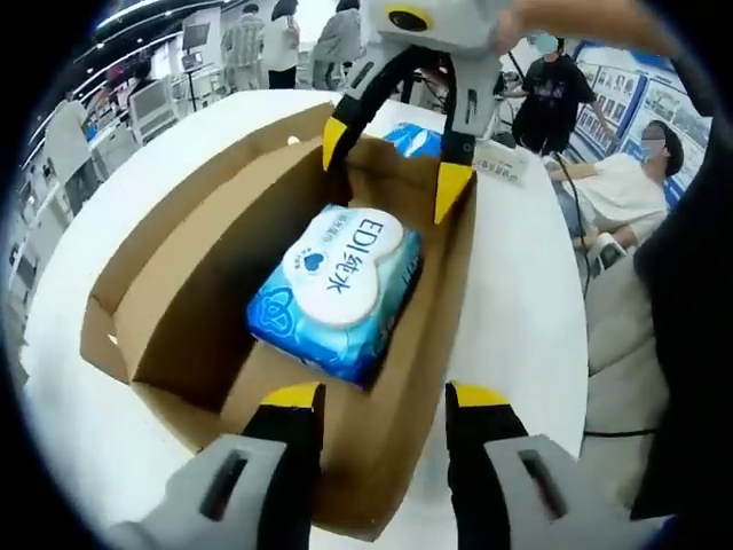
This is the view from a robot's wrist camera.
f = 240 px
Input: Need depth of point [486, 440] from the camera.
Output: That's 60mm.
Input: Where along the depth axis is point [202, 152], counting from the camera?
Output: I'd say 349mm.
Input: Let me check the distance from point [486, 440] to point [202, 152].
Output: Just about 590mm.
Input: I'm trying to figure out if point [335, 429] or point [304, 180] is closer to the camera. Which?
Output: I'd say point [335, 429].
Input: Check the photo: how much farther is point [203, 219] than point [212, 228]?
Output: 26mm more distance.
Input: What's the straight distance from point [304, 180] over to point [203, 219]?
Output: It comes to 101mm.
